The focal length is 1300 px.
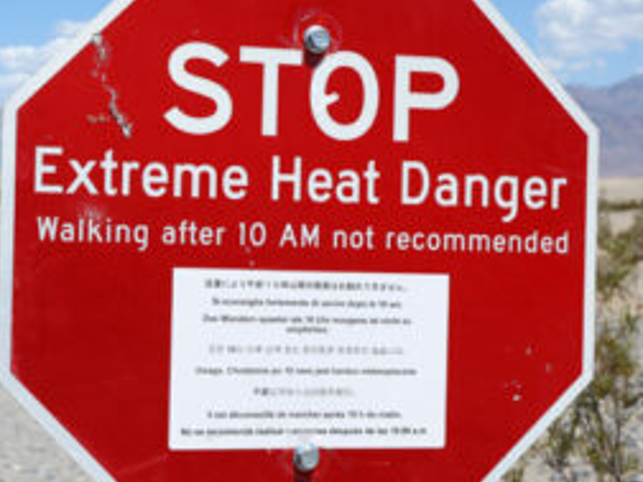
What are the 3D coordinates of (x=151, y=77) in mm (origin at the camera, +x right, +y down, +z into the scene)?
(-239, -231, 1817)

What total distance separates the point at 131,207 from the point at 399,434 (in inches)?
20.4

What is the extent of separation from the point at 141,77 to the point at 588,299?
75 centimetres

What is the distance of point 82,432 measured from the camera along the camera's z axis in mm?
1770

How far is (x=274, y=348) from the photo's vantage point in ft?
6.07

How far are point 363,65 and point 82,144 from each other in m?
0.44

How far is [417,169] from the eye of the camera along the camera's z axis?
194 cm

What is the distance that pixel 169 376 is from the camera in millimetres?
1805

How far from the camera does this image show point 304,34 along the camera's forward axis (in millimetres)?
1889

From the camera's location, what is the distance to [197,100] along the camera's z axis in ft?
6.02

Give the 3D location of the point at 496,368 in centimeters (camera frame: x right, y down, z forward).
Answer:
(26, 19, 197)

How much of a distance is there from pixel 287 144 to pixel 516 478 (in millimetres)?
2448

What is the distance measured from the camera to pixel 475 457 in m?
1.97

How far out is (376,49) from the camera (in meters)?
1.93

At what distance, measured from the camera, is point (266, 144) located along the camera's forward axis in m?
1.86

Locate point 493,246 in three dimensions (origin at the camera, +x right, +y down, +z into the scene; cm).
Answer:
(25, 1, 197)

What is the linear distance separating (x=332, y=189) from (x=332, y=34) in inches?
9.2

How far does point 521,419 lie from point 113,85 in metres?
0.78
